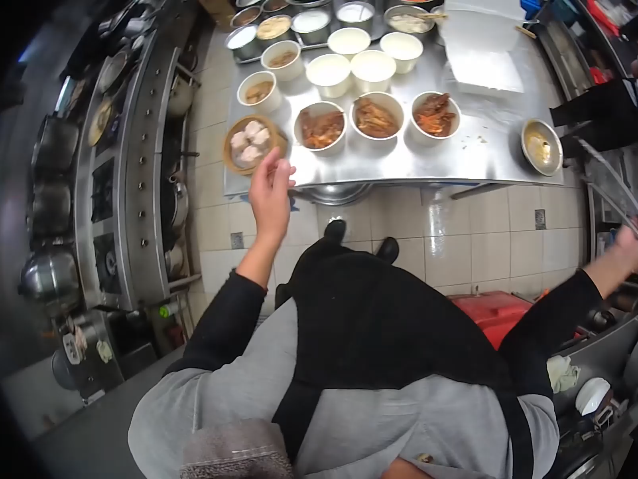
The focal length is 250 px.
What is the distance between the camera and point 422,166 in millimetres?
505

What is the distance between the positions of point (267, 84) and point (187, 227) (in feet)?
4.753

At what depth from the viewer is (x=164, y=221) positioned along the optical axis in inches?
51.47

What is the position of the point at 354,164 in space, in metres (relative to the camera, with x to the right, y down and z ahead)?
(0.076, -0.169, 0.528)

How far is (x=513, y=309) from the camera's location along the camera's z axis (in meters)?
0.853

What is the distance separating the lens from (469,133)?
465mm

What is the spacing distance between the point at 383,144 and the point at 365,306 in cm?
38.2

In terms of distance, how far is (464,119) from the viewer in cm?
46.3

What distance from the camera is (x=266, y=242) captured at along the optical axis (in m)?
0.380

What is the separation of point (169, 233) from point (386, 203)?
1347 millimetres

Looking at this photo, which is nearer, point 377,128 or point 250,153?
point 377,128

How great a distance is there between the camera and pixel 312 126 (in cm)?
48.8

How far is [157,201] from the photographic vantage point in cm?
118.2

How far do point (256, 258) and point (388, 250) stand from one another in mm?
1081

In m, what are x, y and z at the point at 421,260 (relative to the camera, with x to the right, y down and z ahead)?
(0.589, 0.119, 1.331)

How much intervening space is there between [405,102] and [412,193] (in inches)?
34.80

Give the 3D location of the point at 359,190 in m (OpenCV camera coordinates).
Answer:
(0.183, -0.224, 1.103)

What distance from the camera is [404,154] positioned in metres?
0.511

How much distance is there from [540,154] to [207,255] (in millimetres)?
1925
